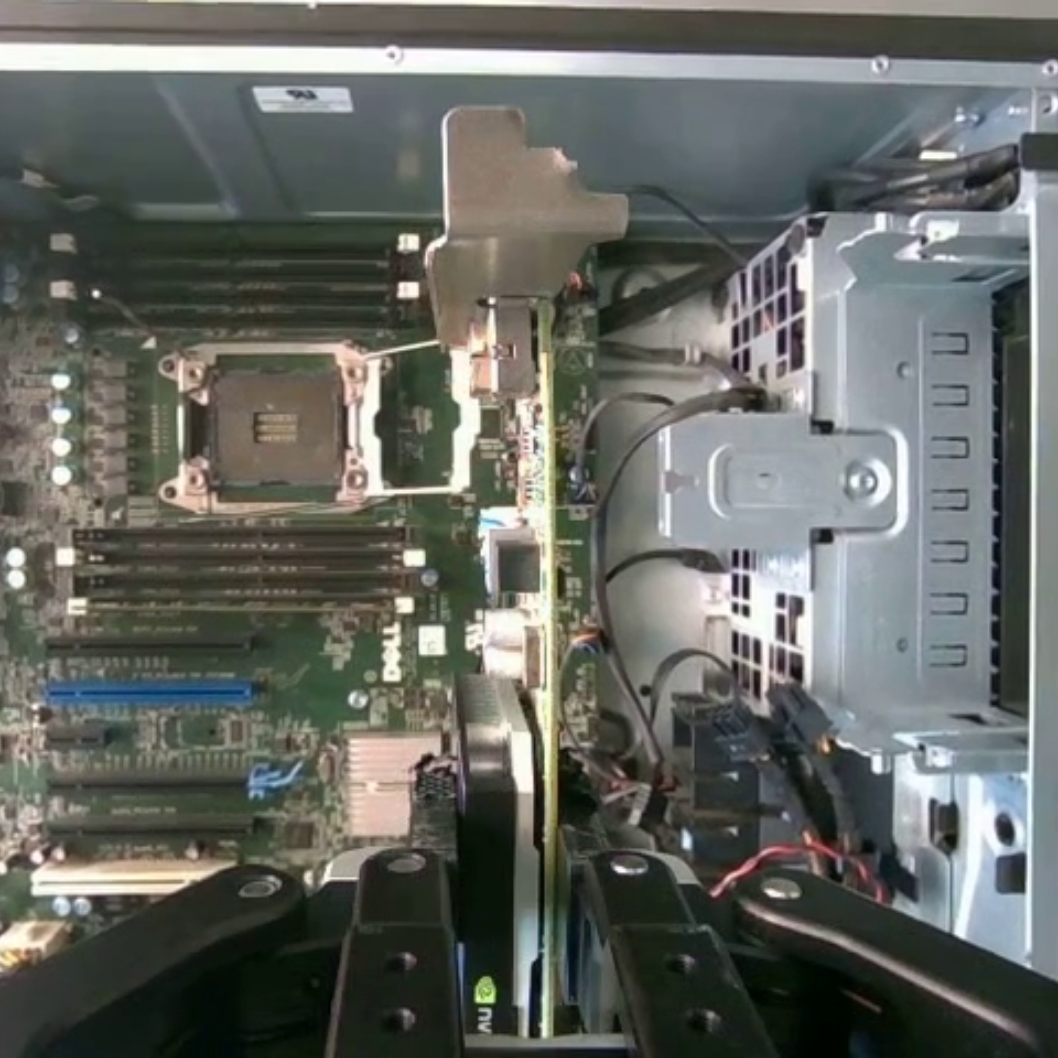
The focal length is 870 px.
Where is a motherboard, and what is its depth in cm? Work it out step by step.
Location: (252, 512)
Opposite edges: (240, 225), (305, 874)
Size in pixels = √((305 - 240)² + (874 - 225)²) = 652 px
Physical size ≈ 28.9 cm
Depth = focal length · physical size / size in pixels = 870 · 28.9 / 652 = 38.6 cm
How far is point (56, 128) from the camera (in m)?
0.294
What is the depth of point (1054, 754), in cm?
24.9
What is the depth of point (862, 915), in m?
0.095
